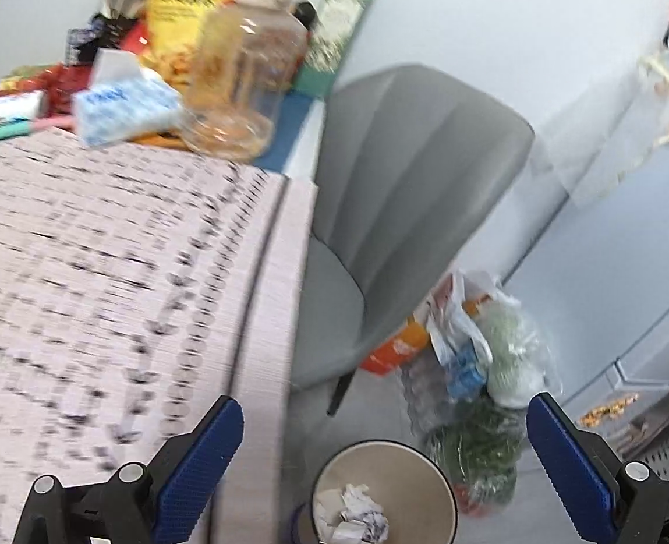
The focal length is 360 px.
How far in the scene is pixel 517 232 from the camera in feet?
3.27

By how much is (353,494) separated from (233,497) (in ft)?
1.97

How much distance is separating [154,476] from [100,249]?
0.24m

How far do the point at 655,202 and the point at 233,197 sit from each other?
86.9 centimetres

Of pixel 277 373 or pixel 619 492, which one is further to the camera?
pixel 277 373

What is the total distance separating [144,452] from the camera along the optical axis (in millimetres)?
157

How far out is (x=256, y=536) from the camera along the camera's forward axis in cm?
14.5

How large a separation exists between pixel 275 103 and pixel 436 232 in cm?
30.4

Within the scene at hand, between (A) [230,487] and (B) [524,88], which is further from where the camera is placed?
(B) [524,88]

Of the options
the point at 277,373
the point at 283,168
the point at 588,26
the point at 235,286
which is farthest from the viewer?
the point at 588,26

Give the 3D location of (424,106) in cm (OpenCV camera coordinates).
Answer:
(17.0, -33.7, 65.1)

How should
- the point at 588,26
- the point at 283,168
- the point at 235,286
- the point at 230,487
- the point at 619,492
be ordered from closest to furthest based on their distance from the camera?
the point at 619,492
the point at 230,487
the point at 235,286
the point at 283,168
the point at 588,26

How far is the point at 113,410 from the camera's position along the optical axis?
16.7 cm

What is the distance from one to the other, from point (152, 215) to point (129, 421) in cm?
19.0

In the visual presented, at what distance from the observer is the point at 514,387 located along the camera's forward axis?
759mm

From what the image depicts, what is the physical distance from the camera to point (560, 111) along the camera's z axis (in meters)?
0.73

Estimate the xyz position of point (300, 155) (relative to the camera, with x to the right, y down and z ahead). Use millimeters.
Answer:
(-49, -159, 473)

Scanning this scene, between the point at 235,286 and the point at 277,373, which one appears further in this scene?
the point at 235,286

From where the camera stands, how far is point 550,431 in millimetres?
81

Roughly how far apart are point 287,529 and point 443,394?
560 millimetres

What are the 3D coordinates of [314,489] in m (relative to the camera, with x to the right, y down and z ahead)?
(-0.037, 0.310, 0.447)

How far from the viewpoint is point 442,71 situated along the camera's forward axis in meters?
0.72

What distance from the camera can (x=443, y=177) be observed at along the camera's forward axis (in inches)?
22.99
